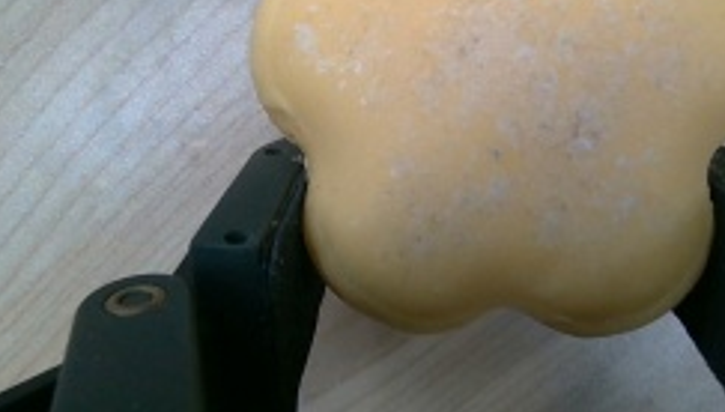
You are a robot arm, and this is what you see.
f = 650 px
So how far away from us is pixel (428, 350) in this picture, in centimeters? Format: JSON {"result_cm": 12.4}
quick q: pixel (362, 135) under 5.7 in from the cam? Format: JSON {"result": true}
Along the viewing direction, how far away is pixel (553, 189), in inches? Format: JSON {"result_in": 2.7}
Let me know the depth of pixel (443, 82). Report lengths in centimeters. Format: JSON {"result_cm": 6.7}
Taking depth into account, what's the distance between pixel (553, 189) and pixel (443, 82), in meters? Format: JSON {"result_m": 0.017}
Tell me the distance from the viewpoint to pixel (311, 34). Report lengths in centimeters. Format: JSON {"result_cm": 7.1}
